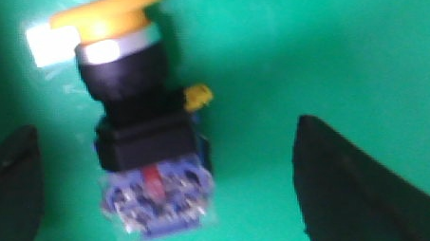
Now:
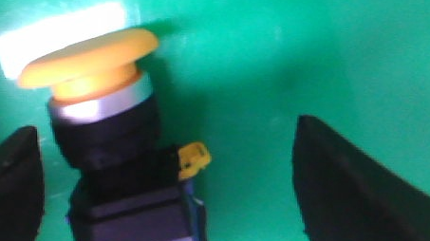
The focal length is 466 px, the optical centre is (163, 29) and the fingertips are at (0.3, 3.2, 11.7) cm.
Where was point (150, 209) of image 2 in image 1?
[162, 131]
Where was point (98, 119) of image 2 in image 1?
[115, 58]
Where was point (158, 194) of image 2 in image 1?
[167, 119]
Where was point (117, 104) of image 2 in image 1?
[130, 45]
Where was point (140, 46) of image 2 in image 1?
out of view
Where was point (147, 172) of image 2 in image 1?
[158, 102]
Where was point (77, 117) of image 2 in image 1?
[98, 56]
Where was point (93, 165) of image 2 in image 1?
[113, 95]
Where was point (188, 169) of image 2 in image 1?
[192, 102]
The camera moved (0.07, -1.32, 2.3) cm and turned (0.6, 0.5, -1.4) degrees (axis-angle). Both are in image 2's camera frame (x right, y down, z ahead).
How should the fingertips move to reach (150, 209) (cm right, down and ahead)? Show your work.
Same point in image 1: (162, 131)
Lens distortion: small
With the camera's turn undone = (162, 131) rotated by (-0.6, -0.5, 1.4) degrees = (155, 136)
Parallax in y = 136 − 209 = -73 px
Pixels from centre = 136 − 29 = 107 px
Depth = (focal length × move down − pixels from centre × move ahead) / parallax = (466 × (-1.32) − 107 × 2.3) / (-73) = (-615.12 − 246.1) / (-73) = -861.22 / (-73) = 11.8 cm
Right of the camera = (x − centre x) × depth / focal length = (150 − 163) × 11.8 / 466 = -0.3 cm
Down from the camera = (y − centre y) × depth / focal length = (209 − 29) × 11.8 / 466 = 4.6 cm
Offset = (right, down, depth) − fingertips = (-0.3, 4.6, 11.8) − (0.3, 3.2, 11.7) = (-0.6, 1.4, 0.1) cm
Between the fingers? maybe
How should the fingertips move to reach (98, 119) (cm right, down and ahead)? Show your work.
Same point in image 1: (115, 58)
Lens distortion: small
With the camera's turn undone = (115, 58) rotated by (-0.6, -0.5, 1.4) degrees = (110, 62)
Parallax in y = 62 − 119 = -57 px
Pixels from centre = 62 − 29 = 33 px
Depth = (focal length × move down − pixels from centre × move ahead) / parallax = (466 × (-1.32) − 33 × 2.3) / (-57) = (-615.12 − 75.9) / (-57) = -691.02 / (-57) = 12.1 cm
Right of the camera = (x − centre x) × depth / focal length = (98 − 163) × 12.1 / 466 = -1.7 cm
Down from the camera = (y − centre y) × depth / focal length = (119 − 29) × 12.1 / 466 = 2.3 cm
Offset = (right, down, depth) − fingertips = (-1.7, 2.3, 12.1) − (0.3, 3.2, 11.7) = (-2.0, -0.9, 0.4) cm
Between the fingers? maybe
